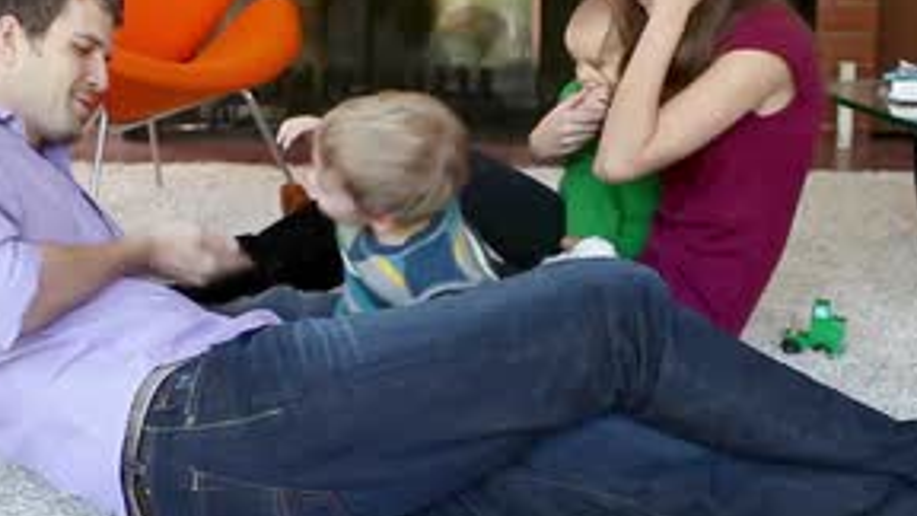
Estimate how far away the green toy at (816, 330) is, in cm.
230.5
